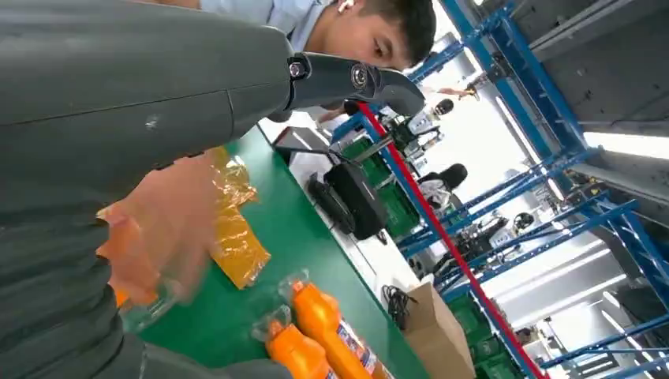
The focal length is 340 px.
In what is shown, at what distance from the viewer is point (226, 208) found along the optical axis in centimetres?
56.4

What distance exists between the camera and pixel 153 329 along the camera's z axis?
35.2 cm
